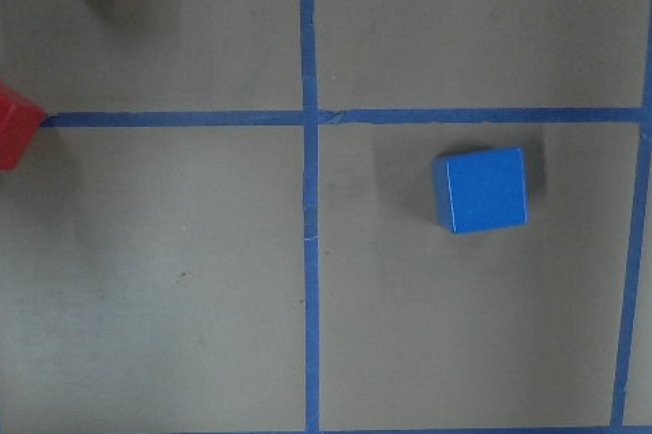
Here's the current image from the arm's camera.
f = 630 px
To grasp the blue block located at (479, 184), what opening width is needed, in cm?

Approximately 5.8cm.

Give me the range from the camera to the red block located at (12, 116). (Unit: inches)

Approximately 15.6in.

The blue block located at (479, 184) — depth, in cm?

Approximately 40.6cm.

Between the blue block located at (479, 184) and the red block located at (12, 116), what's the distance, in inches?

Approximately 11.7in.

